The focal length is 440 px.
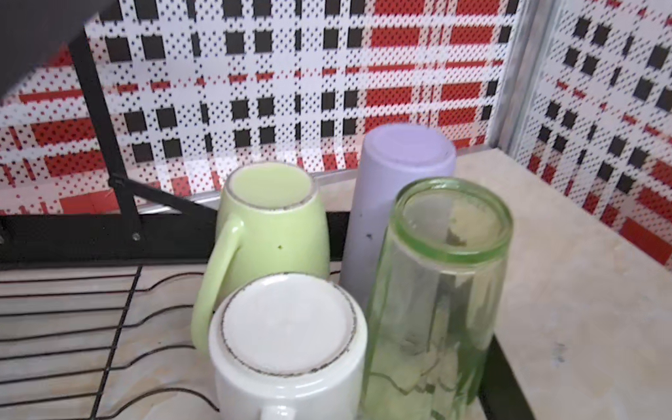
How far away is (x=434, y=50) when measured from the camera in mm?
595

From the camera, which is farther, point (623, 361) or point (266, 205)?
point (623, 361)

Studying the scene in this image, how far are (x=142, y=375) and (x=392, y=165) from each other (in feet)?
0.703

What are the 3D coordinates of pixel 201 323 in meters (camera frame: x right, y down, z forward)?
(-0.081, 0.066, 0.271)

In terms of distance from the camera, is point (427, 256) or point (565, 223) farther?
point (565, 223)

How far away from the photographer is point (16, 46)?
0.119m

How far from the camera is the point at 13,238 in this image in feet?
1.184

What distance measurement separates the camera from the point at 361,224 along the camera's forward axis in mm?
303

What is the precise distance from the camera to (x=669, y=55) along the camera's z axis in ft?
1.583

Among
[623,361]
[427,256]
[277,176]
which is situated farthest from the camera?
[623,361]

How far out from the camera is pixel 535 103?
2.149ft

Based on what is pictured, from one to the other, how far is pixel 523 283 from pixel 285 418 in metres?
0.311

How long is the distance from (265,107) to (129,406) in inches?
14.15

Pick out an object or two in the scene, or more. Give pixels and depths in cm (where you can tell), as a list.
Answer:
- white mug [288,387]: 19.9 cm
- pale green mug [272,224]: 27.0 cm
- tall green glass [434,305]
- purple cup [404,152]: 28.0 cm

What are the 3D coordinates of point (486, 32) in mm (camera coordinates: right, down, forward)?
(204, -219, 612)

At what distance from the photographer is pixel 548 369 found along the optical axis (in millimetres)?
341

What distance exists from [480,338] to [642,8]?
1.570 feet

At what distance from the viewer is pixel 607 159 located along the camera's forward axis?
0.565 meters
